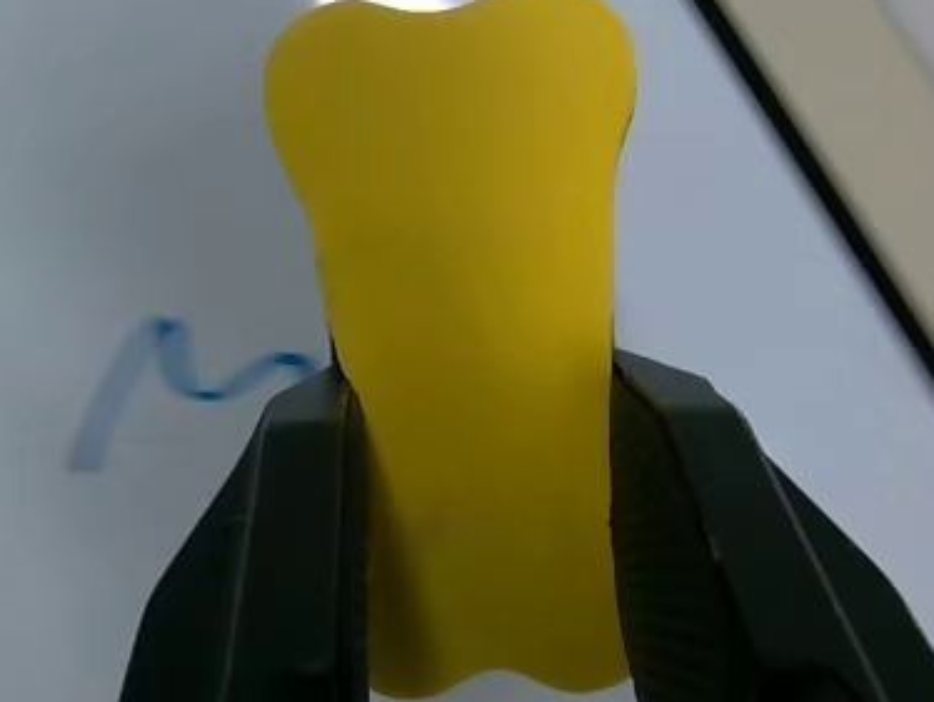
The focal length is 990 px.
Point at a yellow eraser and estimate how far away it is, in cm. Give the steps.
Location: (448, 143)
Edge pixels: (442, 14), (514, 669)
Span in pixels = √((514 − 442)² + (669 − 14)²) = 659 px
True span ≈ 6.4 cm
Depth = focal length × true span / span in pixels = 990 × 6.4 / 659 = 9.6 cm
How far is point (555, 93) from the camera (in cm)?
9.5
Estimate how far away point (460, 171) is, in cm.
9.4
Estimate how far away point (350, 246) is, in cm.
9.4
